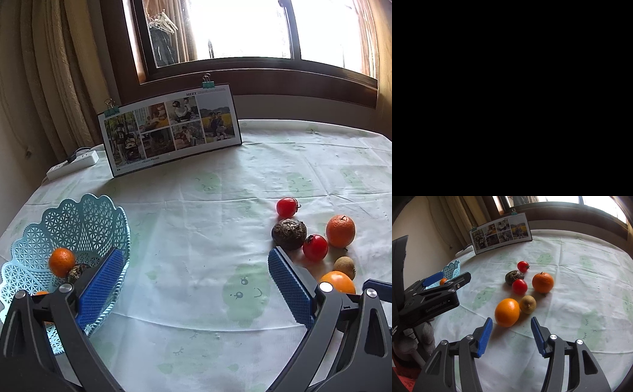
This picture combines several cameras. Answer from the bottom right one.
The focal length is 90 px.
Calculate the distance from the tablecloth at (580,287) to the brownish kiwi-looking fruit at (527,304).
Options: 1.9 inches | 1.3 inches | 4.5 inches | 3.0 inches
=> 4.5 inches
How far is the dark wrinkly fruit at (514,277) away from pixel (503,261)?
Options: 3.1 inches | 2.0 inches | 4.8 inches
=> 4.8 inches
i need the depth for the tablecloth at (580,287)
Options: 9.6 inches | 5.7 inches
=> 5.7 inches
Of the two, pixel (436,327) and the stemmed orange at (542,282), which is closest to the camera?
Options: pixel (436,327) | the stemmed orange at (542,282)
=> the stemmed orange at (542,282)
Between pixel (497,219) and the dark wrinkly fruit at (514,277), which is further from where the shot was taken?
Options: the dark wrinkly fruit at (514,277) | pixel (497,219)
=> pixel (497,219)
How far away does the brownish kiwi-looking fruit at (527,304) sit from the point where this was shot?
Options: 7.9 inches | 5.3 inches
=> 5.3 inches
